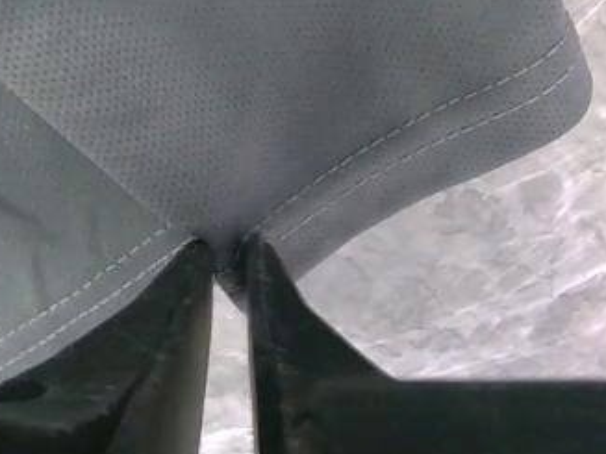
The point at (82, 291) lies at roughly 6 inches from the camera.
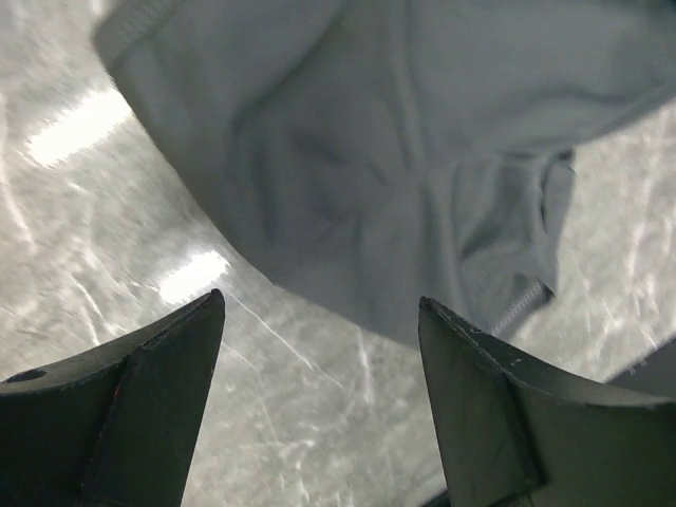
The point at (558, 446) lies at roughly 2 inches from the camera.
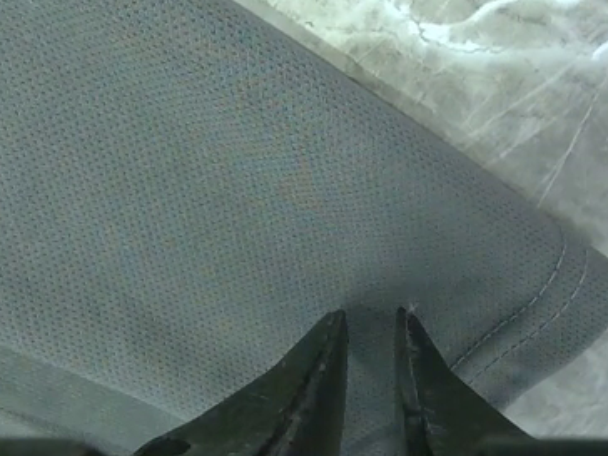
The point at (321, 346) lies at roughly 5 inches from the camera.
